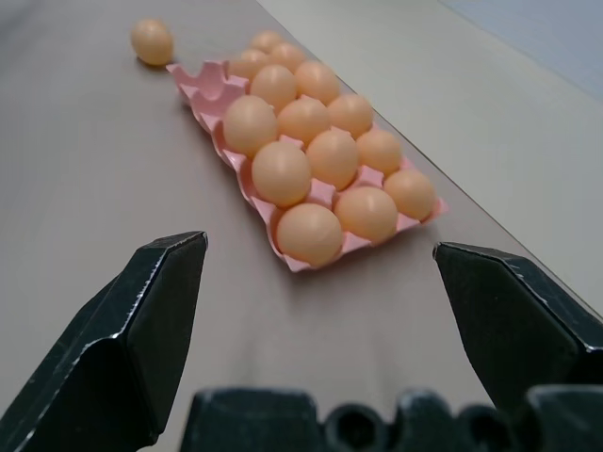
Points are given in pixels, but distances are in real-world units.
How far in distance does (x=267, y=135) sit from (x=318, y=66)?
12.1 cm

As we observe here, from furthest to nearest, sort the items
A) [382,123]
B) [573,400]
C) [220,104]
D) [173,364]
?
[382,123] → [220,104] → [173,364] → [573,400]

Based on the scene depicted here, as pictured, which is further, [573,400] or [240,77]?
[240,77]

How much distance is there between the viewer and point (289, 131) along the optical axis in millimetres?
279

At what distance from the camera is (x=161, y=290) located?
67 mm

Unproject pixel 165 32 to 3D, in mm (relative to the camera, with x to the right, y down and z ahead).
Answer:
(-129, -187, 360)

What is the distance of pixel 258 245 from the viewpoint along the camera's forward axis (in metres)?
0.26

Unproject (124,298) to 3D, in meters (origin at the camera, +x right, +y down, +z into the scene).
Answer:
(-0.029, 0.012, 0.062)

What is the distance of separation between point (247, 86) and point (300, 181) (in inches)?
5.36

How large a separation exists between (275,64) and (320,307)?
0.24 metres

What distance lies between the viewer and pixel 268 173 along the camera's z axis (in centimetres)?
23.5

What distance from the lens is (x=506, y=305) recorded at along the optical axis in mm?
71

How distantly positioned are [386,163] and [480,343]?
213 millimetres

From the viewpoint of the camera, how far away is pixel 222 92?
318 mm

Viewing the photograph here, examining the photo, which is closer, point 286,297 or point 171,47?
point 286,297

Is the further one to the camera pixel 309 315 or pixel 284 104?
pixel 284 104

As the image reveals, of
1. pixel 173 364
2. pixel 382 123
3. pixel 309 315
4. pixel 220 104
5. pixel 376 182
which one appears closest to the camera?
pixel 173 364

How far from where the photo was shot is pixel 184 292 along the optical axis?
8.1cm

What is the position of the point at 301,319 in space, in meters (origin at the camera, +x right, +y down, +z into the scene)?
(0.002, 0.056, 0.218)

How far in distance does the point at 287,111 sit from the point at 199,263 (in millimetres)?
215

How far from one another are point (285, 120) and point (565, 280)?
24.7cm

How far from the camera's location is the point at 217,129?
0.28 m

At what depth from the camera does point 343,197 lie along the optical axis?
0.826 feet
